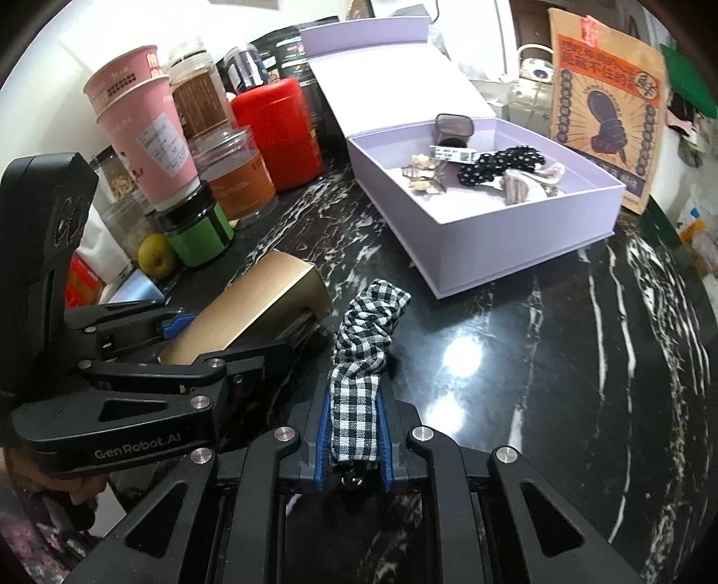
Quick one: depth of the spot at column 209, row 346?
127 millimeters
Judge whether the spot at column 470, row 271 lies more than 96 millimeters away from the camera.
yep
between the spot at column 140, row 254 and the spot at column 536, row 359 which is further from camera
the spot at column 140, row 254
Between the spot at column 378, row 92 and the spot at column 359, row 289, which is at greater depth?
the spot at column 378, row 92
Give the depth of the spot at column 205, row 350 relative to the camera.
126 millimeters
